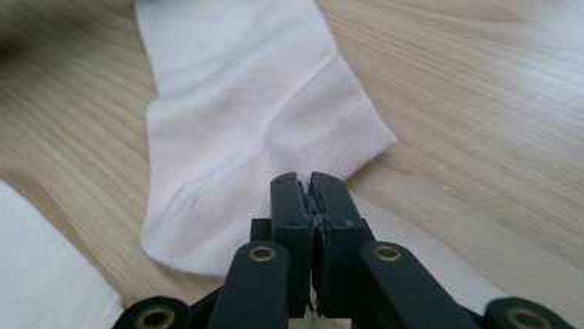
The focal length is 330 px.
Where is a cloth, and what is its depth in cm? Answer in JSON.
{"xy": [260, 112], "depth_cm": 12.5}
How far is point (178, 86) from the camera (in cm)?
14.9
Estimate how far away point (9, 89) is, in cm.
16.1
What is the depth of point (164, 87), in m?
0.15
